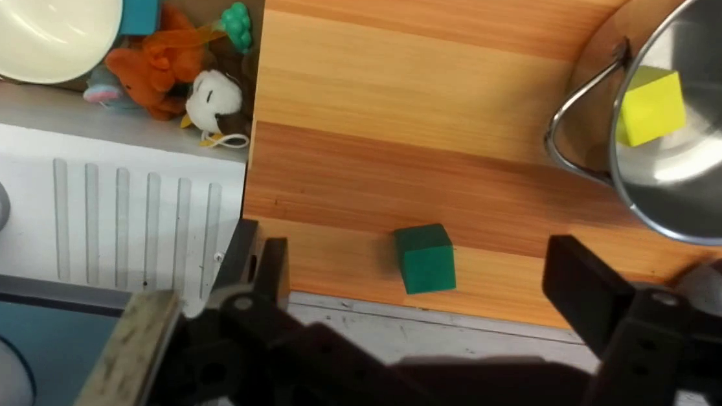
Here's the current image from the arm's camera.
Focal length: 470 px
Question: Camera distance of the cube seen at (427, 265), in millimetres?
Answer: 284 millimetres

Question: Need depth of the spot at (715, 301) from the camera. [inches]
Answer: 11.1 inches

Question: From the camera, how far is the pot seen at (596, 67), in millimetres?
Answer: 237 millimetres

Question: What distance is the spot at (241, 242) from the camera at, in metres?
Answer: 0.287 metres

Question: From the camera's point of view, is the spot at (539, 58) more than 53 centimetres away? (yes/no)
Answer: No

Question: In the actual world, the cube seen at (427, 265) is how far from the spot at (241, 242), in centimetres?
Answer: 11.3 centimetres

